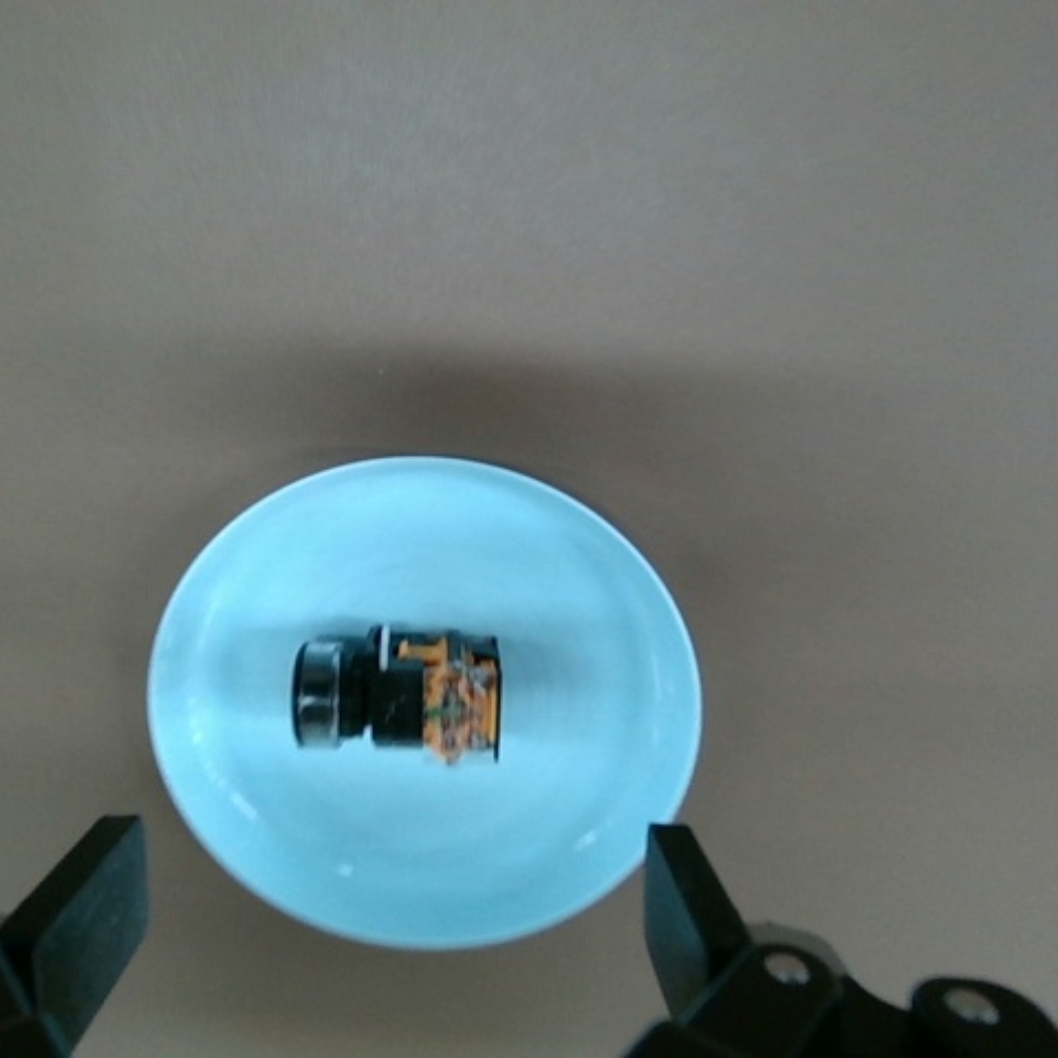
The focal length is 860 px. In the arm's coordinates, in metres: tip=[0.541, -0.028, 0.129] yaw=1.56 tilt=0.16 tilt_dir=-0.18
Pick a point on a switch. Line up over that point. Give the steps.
Switch: pixel (404, 695)
Where the gripper would land: (433, 603)
Gap right in the image ≈ -0.008 m
Gap up in the image ≈ -0.021 m
Image right, in the arm's axes = (cos(yaw), sin(yaw)) = (cos(1.56), sin(1.56)) = (0.011, 1.000)
Image up, in the arm's axes = (-sin(yaw), cos(yaw)) = (-1.000, 0.011)
Move = gap right * image right + gap up * image up = -0.008 * (0.011, 1.000) + (-0.021) * (-1.000, 0.011) = (0.021, -0.008) m
New position = tip + move = (0.541, -0.028) + (0.021, -0.008) = (0.562, -0.036) m
Distance to move = sqrt(0.021^2 + (-0.008)^2) = 0.022 m
Lined up before the move (within 0.02 m)? 0.022 >= 0.02, so no
